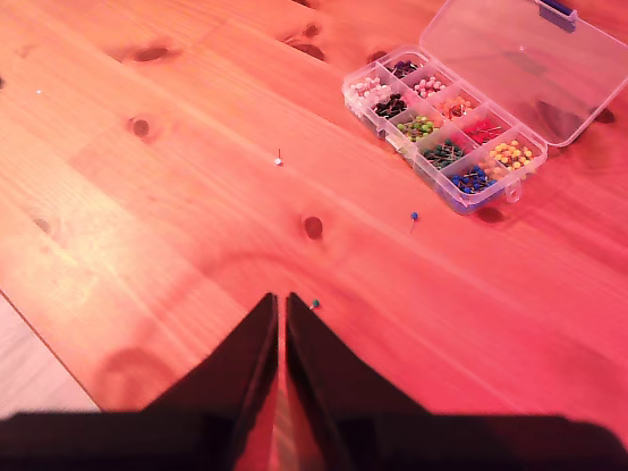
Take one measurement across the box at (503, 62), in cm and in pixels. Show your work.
Actual span ≈ 13.2 cm
Edges: (408, 163), (559, 4)
Span in pixels = √((559 - 408)² + (163 - 4)²) = 219 px
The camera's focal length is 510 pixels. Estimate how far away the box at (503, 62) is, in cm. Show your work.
Distance from the camera = focal length × actual span / span in pixels = 510 × 13.2 / 219 = 30.7 cm
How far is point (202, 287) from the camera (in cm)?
29.5
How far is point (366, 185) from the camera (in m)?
0.32
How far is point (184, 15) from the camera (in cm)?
45.3
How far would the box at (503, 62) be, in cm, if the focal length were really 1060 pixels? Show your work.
Distance from the camera = focal length × actual span / span in pixels = 1060 × 13.2 / 219 = 63.9 cm
